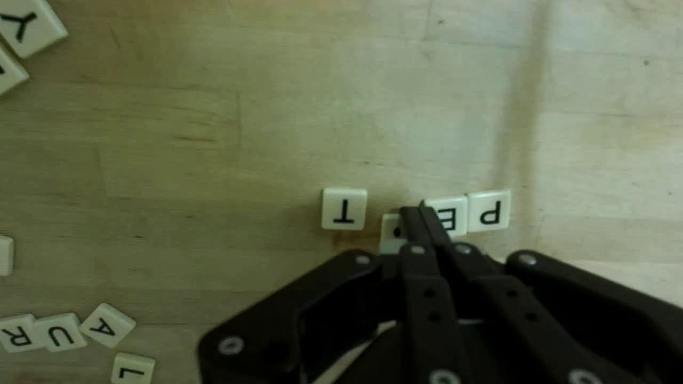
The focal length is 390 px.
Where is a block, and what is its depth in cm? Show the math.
Position in the image: (108, 325)
Edge pixels: (90, 315), (125, 337)
Apparent size = √((125 − 90)² + (337 − 315)²) = 41 px
Physical size ≈ 1.9 cm
Distance from the camera = focal length × physical size ÷ apparent size = 390 × 1.9 ÷ 41 = 18.1 cm
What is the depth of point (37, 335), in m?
0.19
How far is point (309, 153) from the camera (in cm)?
16.1
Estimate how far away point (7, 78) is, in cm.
14.0
